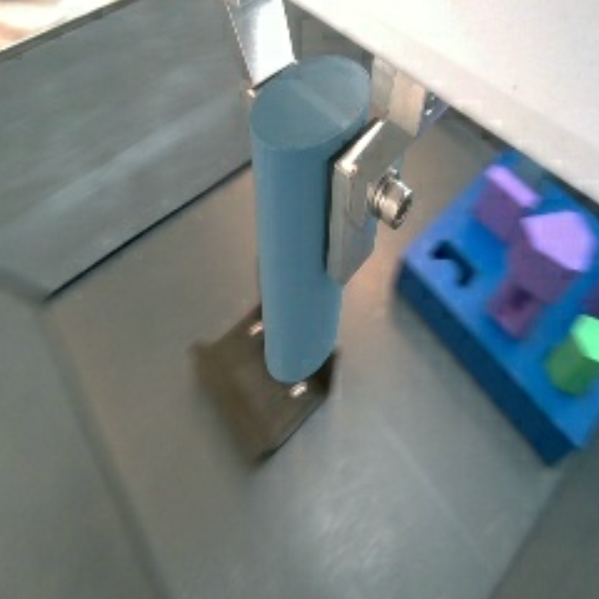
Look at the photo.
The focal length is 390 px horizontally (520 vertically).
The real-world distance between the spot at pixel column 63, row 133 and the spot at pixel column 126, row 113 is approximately 3.1 in.
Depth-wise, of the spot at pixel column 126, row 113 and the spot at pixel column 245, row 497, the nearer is the spot at pixel column 245, row 497.
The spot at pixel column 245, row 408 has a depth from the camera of 16.2 in.
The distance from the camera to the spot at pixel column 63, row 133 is 18.8 in.
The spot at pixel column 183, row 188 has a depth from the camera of 21.5 in.
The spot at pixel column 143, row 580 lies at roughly 13.4 in from the camera.
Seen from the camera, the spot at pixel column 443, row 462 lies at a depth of 16.1 in.
